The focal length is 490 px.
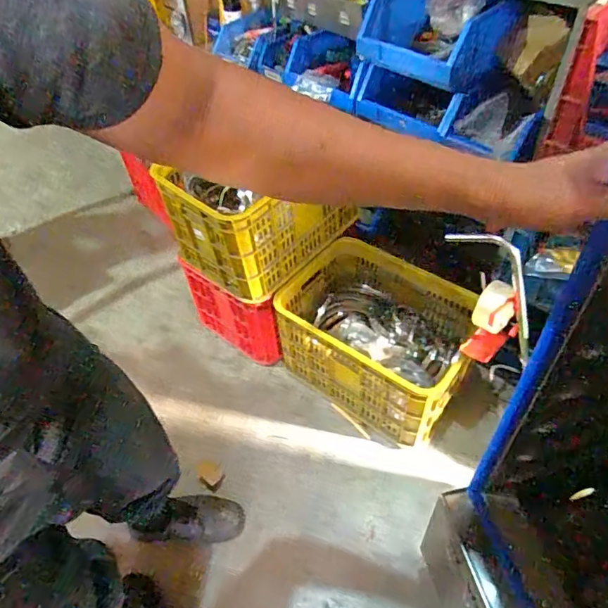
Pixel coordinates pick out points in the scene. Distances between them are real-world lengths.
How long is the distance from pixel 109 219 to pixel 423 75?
1.595 meters

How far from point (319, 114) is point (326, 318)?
3.703ft

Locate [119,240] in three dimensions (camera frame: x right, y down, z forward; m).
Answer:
(-0.807, -0.279, 2.145)

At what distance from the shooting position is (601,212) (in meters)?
0.356

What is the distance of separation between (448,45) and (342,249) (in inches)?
24.43

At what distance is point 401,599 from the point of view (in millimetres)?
1141

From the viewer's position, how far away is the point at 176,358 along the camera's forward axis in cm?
169.8

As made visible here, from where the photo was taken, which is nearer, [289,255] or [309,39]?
[289,255]

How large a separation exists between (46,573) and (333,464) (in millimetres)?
843

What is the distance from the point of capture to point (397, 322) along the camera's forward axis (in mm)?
1385

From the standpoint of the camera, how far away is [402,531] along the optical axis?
1253mm

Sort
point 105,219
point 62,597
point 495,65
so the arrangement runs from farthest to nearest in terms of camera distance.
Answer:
point 105,219, point 495,65, point 62,597

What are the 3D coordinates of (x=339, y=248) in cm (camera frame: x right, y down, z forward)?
(11.1, -17.5, 152.8)

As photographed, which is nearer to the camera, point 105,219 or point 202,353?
point 202,353

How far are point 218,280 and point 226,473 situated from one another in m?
0.550

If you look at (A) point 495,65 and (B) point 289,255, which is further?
(B) point 289,255

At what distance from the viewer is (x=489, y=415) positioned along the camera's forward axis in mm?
1473

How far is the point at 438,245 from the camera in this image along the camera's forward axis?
160.2 cm

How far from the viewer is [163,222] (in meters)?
2.262

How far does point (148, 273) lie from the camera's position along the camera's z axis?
6.361 feet

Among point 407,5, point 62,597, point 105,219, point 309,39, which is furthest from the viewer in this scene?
point 105,219

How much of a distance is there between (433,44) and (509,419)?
1064 millimetres

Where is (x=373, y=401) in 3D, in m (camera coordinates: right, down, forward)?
(0.194, 0.272, 1.367)
